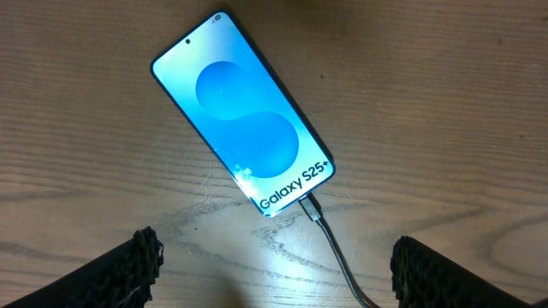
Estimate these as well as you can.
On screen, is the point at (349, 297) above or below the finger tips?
below

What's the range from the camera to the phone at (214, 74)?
0.212 m

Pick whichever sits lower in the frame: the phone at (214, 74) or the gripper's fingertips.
the gripper's fingertips

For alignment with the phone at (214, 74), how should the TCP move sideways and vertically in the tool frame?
left: 0.047 m; up: 0.034 m

